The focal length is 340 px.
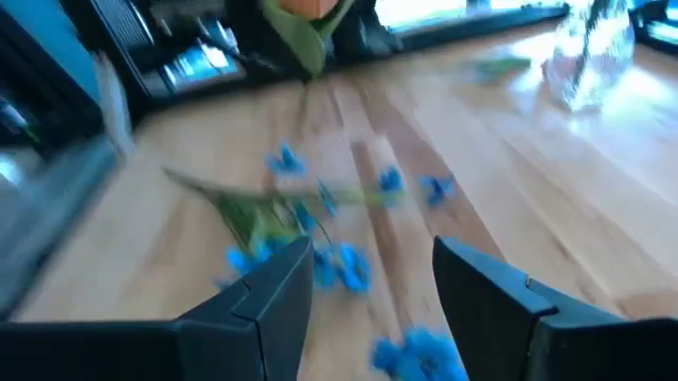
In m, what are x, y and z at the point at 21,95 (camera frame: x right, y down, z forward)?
(-2.309, -0.686, 2.433)

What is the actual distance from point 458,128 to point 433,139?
0.033m

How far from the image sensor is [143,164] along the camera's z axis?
463 mm

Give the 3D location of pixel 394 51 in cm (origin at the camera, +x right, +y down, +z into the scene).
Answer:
(8.2, -23.3, 56.8)

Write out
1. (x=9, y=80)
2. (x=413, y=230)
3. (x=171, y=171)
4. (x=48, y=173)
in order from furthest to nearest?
(x=9, y=80) → (x=48, y=173) → (x=171, y=171) → (x=413, y=230)

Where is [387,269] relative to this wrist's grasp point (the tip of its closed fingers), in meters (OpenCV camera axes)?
(0.022, 0.041, 0.154)

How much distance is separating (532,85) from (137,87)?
581 mm

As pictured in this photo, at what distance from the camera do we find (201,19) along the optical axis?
0.784 ft

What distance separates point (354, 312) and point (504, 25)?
0.562m

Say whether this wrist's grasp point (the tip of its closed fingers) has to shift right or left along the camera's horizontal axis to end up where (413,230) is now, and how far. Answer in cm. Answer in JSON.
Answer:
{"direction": "right", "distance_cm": 4.7}

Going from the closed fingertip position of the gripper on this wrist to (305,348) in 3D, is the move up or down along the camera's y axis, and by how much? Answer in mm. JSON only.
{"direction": "down", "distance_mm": 86}

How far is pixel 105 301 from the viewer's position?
0.288 meters

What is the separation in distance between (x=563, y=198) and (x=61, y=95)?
3211 mm

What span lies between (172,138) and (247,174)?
0.635 feet

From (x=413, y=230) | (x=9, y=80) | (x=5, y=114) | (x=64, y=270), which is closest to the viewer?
(x=413, y=230)

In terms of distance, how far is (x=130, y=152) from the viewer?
0.499 m

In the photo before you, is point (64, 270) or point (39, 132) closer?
point (64, 270)

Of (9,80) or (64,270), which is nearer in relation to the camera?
(64,270)

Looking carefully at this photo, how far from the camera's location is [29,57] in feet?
7.516

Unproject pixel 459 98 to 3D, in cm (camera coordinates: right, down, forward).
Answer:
(14.7, -12.0, 44.2)

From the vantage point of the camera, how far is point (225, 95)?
588 millimetres

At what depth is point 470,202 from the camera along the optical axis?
0.301m

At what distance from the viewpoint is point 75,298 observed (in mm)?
297

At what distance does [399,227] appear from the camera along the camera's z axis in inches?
11.58

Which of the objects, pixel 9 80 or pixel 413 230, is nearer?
pixel 413 230

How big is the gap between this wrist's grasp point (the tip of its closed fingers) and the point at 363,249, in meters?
0.176

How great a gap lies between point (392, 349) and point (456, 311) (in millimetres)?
100
